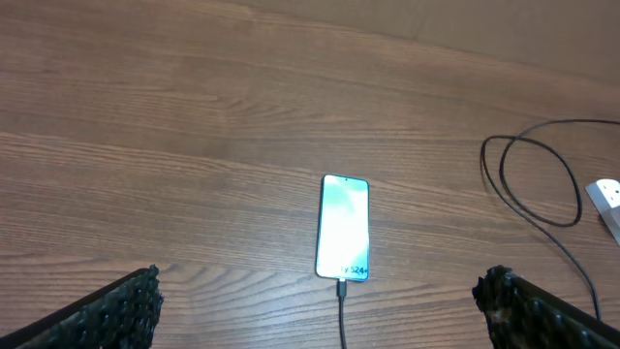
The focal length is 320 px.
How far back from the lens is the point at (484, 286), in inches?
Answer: 3.7 inches
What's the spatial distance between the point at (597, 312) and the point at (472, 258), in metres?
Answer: 0.216 metres
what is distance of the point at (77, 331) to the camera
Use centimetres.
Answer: 6.1 centimetres
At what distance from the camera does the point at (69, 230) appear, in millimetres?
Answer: 399 millimetres
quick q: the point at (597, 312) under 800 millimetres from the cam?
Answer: yes
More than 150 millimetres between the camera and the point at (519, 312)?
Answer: no
